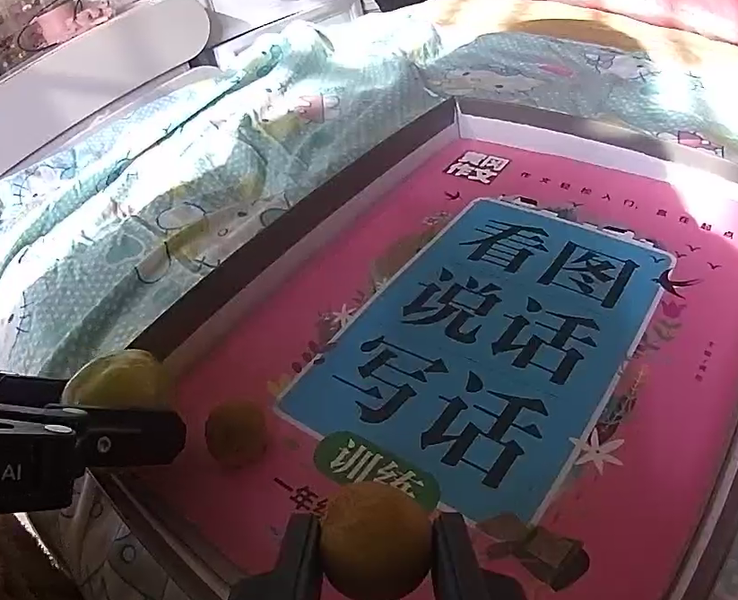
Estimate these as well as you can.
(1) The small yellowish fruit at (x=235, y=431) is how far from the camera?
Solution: approx. 19.0 cm
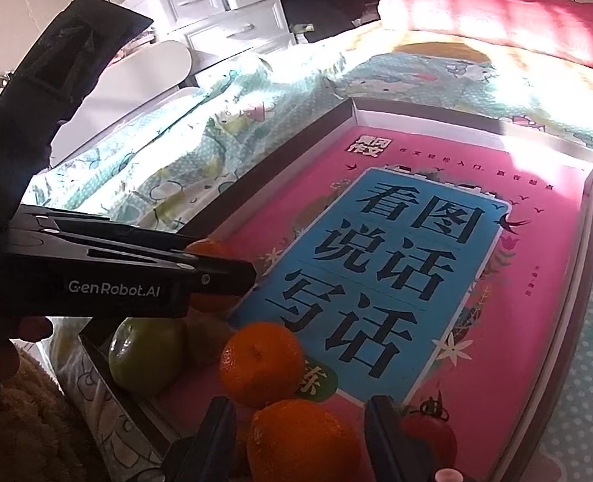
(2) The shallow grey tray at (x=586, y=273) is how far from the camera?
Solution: approx. 14.3 cm
